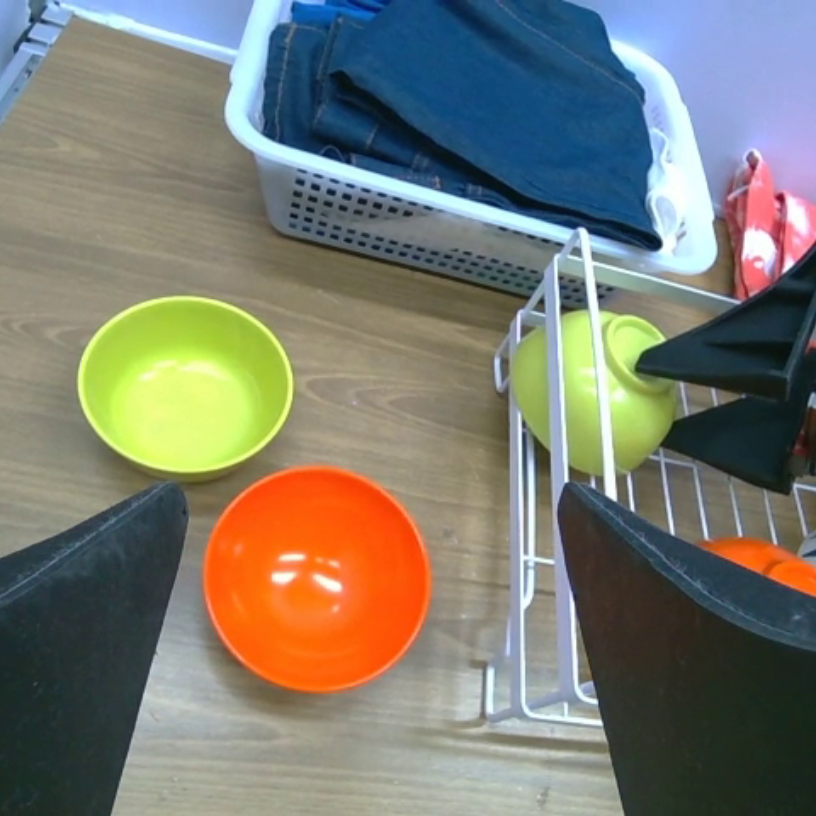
For the red-orange bowl at 317,577 and the lime green bowl at 184,381, the object farther from the fingertips of the gripper is the lime green bowl.
The side of the image the dish rack at 539,604 must move toward to reach the red-orange bowl at 317,577 is the left.
the on-screen vertical direction for getting the lime green bowl at 184,381 to the dish rack at 539,604 is down
